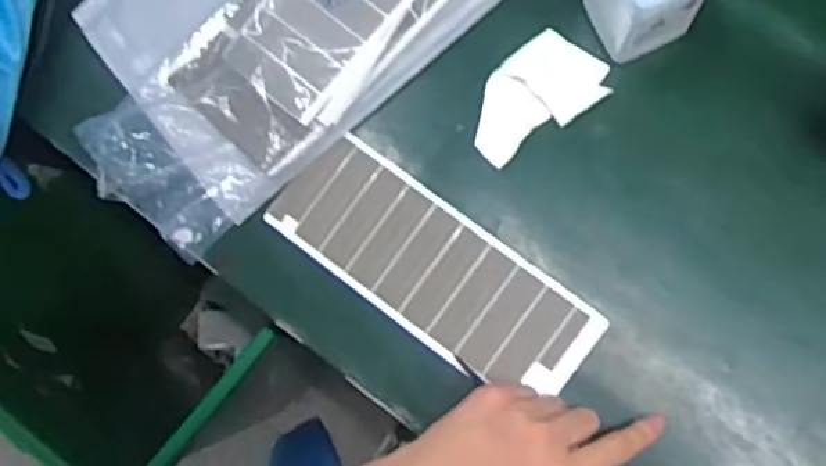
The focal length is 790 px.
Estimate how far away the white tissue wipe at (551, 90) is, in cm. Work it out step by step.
Opposite edges: (480, 154), (608, 63)
True size ≈ 10.1 cm
Apparent size = √((608 − 480)² + (154 − 63)²) = 157 px
Distance = focal length × true size / apparent size = 790 × 10.1 / 157 = 50.8 cm
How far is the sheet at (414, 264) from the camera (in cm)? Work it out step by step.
Opposite edges: (300, 174), (573, 373)
True size ≈ 21.7 cm
Apparent size = √((573 − 300)² + (373 − 174)²) = 338 px
Distance = focal length × true size / apparent size = 790 × 21.7 / 338 = 50.7 cm
